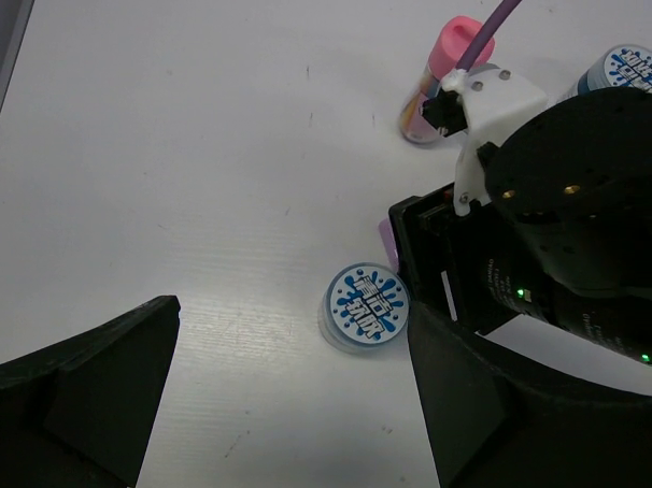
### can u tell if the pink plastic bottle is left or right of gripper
right

